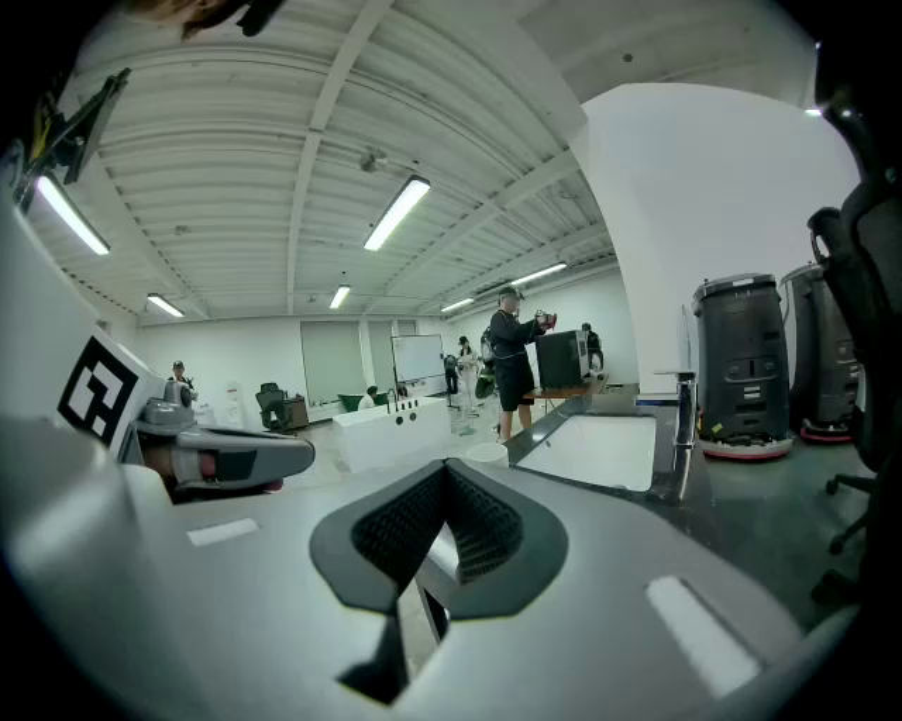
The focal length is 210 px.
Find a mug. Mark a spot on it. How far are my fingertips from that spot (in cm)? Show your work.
Where the fingertips would meet: at (437, 456), depth ≈ 10.7 cm
Mug: at (488, 455), depth ≈ 39.2 cm
Ahead = object depth − fingertip depth = 39.2 − 10.7 = 28.5 cm
Right of the fingertips ≈ 8.1 cm
Down from the fingertips ≈ 14.1 cm
Total distance = √(ahead² + right² + down²) = √(28.5² + 8.1² + 14.1²) = 32.8 cm
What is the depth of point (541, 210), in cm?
252.2
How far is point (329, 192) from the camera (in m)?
1.665
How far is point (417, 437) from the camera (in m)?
2.771
